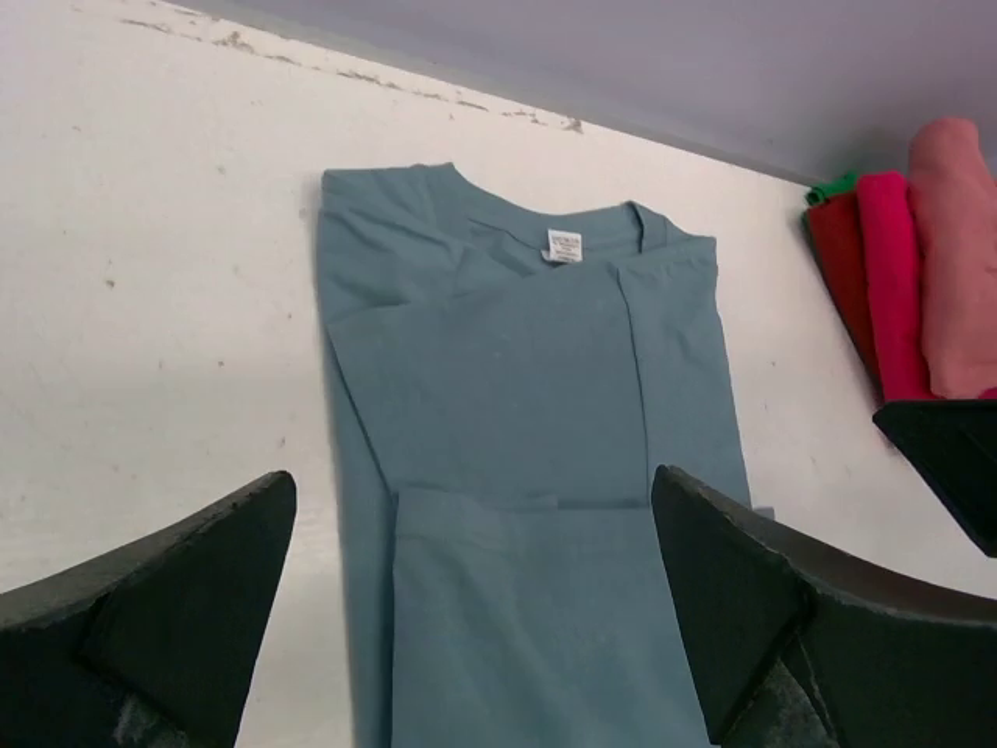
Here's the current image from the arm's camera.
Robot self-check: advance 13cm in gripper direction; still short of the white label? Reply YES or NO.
YES
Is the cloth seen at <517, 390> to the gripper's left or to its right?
right
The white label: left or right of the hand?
right
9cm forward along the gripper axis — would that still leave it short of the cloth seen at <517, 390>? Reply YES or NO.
YES
